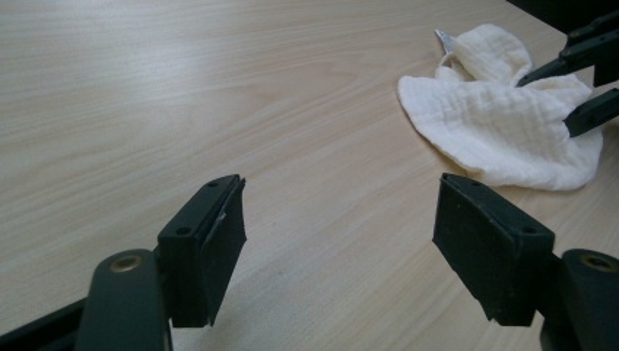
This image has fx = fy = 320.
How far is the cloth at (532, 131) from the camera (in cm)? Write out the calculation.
Physical size ≈ 14.6 cm
Edges: (437, 69), (594, 172)
Apparent size = sqrt((594 - 437)^2 + (172 - 69)^2) = 188 px
Distance from the camera = focal length * physical size / apparent size = 320 * 14.6 / 188 = 24.9 cm
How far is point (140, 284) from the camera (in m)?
0.059
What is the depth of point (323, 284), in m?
0.147
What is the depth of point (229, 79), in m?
0.220
